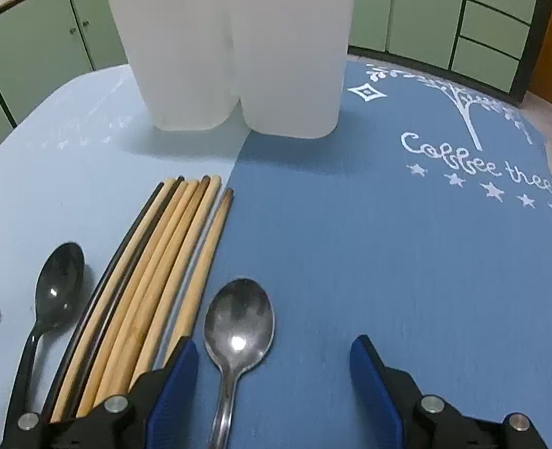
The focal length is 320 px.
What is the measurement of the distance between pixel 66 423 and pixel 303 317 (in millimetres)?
98

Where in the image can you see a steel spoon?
[239,320]

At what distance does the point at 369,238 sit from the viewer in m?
0.15

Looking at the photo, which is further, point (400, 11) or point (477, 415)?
point (400, 11)

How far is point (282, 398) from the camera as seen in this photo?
0.349 ft

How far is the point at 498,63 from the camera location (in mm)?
1243

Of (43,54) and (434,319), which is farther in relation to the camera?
(43,54)

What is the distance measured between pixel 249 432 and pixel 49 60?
1615 millimetres

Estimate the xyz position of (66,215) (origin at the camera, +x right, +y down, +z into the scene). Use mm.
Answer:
(-136, -10, 175)

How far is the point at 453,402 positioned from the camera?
9.9cm

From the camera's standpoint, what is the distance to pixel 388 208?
165 mm

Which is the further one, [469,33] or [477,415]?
[469,33]

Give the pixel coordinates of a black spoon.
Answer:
(58, 286)

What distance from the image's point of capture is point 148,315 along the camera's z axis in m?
0.13

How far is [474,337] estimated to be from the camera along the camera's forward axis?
11.6 centimetres

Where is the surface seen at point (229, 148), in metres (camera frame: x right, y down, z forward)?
(-0.031, -0.051, 0.203)

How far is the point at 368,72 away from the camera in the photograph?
0.912ft

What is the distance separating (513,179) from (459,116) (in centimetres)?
7.9

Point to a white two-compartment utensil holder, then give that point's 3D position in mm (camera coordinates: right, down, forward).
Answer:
(241,41), at (-20, -110, 165)

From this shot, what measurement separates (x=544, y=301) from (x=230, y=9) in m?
0.24
